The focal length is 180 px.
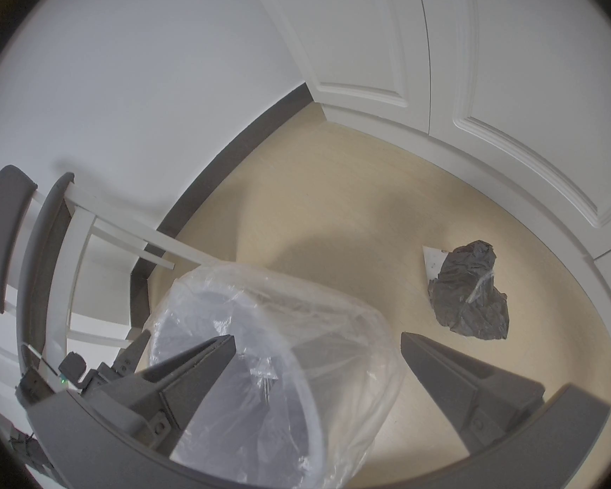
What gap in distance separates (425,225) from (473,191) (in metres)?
0.15

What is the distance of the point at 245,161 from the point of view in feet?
2.27

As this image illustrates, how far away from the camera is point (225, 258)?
0.52 metres

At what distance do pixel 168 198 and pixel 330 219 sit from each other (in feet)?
2.13

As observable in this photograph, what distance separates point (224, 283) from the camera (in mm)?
137

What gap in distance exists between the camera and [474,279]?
0.13 metres

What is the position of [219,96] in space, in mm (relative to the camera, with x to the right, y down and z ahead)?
(-305, -513, 496)

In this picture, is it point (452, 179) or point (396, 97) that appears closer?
point (396, 97)

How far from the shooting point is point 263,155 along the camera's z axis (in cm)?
65.0

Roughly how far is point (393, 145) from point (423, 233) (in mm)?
267

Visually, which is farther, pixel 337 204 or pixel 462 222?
pixel 337 204

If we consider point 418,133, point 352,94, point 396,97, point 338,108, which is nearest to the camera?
point 396,97

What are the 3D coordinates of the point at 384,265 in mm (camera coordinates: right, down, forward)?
(150, 40, 325)

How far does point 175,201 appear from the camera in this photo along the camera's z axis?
0.65 meters

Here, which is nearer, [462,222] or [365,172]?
[462,222]

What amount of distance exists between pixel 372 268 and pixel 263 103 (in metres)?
0.71

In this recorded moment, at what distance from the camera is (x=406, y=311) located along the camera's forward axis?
279 millimetres

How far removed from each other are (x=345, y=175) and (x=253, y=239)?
0.993 ft

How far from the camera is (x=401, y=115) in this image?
303 mm

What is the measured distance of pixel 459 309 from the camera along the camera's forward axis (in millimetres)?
144

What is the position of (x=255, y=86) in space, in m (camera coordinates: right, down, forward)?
(-0.192, -0.580, 0.534)

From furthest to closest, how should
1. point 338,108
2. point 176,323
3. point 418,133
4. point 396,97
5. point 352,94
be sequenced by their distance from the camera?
point 338,108, point 352,94, point 418,133, point 396,97, point 176,323

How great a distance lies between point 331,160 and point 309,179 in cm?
8.5
